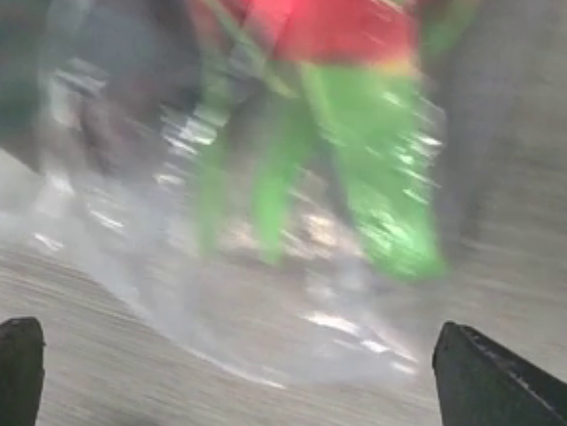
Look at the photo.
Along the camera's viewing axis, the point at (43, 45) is 202 mm out.
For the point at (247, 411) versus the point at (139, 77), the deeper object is the point at (247, 411).
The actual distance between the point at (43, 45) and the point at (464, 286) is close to 143 mm.
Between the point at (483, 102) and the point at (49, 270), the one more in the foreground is the point at (483, 102).
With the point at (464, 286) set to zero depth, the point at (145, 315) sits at 38 mm.
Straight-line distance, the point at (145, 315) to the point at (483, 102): 139 mm.
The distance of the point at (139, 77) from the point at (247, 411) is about 134 mm.
